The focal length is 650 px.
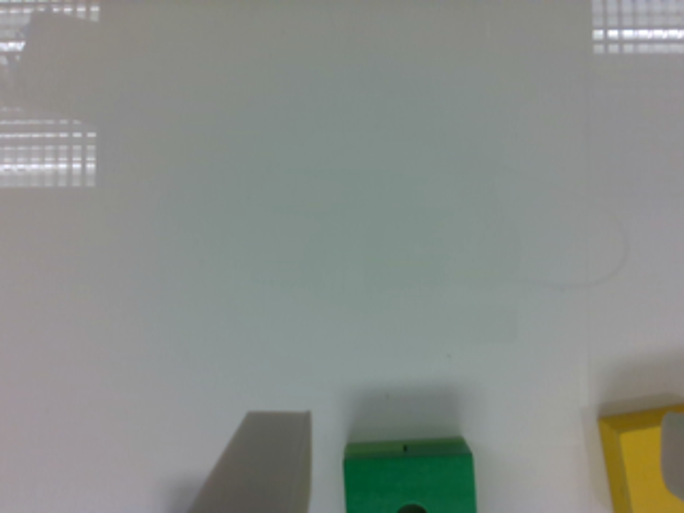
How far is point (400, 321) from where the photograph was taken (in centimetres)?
33.3

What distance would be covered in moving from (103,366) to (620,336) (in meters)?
0.26

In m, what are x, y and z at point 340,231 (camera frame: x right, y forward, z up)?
(-0.001, 0.335, 0.012)

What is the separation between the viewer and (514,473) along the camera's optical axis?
329mm

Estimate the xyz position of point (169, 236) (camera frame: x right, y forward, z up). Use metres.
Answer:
(-0.089, 0.339, 0.010)

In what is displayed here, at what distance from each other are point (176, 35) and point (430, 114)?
13.7 centimetres

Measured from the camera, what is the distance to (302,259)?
336 mm

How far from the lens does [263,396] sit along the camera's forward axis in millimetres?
336

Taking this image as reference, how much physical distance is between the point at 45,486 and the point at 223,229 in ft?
0.53

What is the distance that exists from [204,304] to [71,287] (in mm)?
69

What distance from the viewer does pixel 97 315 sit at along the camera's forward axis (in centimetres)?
34.0

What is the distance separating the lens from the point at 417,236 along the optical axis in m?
0.33

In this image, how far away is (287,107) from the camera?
338 millimetres

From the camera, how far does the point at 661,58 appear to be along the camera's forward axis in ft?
1.08

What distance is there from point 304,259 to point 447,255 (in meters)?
0.07

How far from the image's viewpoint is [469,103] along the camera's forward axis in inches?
13.12

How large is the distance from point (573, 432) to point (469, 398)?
0.05 m

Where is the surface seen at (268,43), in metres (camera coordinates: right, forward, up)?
(-0.039, 0.339, 0.109)
